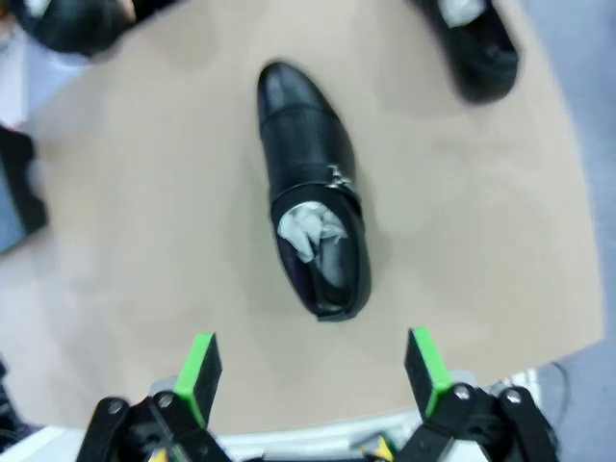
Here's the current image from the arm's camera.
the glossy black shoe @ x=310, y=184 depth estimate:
28.8 cm
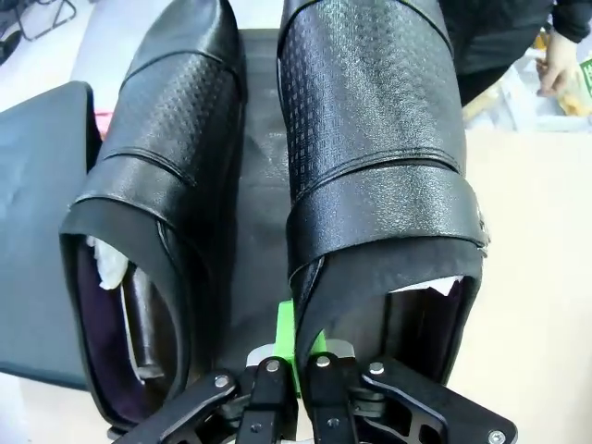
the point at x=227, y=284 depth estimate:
22.3 cm
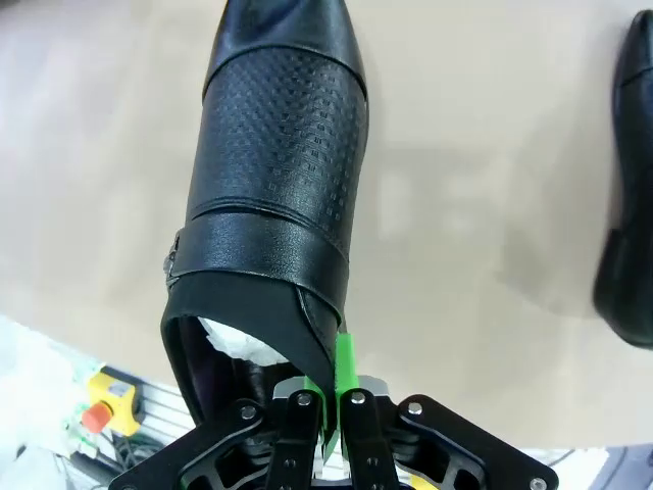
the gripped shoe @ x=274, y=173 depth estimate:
11.9 cm
